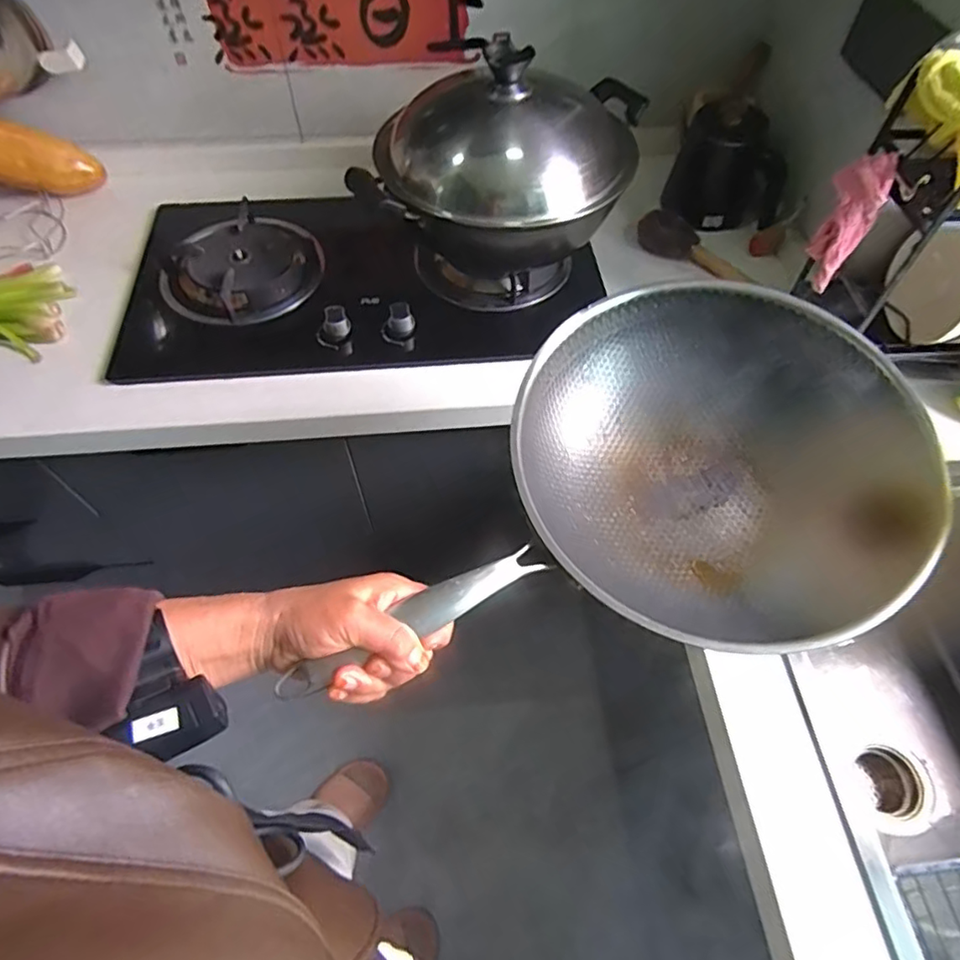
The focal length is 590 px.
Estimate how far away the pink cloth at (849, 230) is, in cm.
70.3
